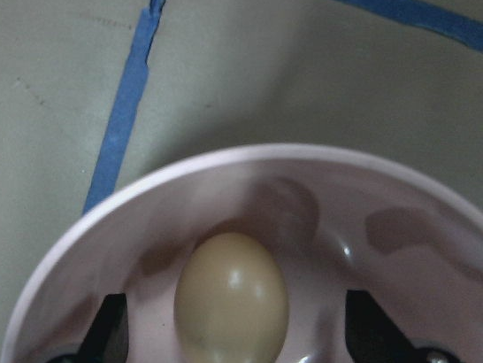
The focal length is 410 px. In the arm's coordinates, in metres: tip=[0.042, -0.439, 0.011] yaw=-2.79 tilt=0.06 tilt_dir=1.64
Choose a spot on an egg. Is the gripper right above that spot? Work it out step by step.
Egg: at (232, 303)
Where the gripper would land: (234, 308)
Error right in the picture ≈ -0.002 m
Error up in the picture ≈ 0.011 m
Picture right, in the arm's axes = (cos(yaw), sin(yaw)) = (cos(-2.79), sin(-2.79)) = (-0.939, -0.344)
Picture up, in the arm's axes = (-sin(yaw), cos(yaw)) = (0.344, -0.939)
Move = error right × picture right + error up × picture up = -0.002 × (-0.939, -0.344) + 0.011 × (0.344, -0.939) = (0.006, -0.010) m
Target = tip + move = (0.042, -0.439) + (0.006, -0.010) = (0.048, -0.449) m
Distance to move = √(0.006² + (-0.010)²) = 0.012 m
Lined up (within 0.02 m)? 0.012 < 0.02, so yes
